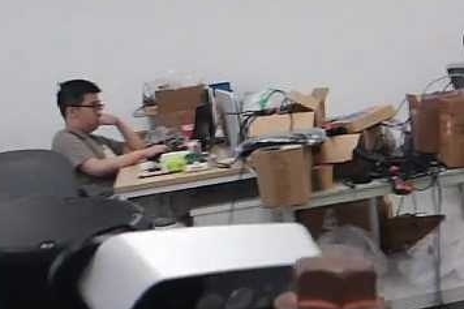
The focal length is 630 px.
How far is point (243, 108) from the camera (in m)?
3.243
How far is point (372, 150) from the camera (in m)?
2.517
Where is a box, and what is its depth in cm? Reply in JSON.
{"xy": [283, 168], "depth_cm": 219.5}
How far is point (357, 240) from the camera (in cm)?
281.5
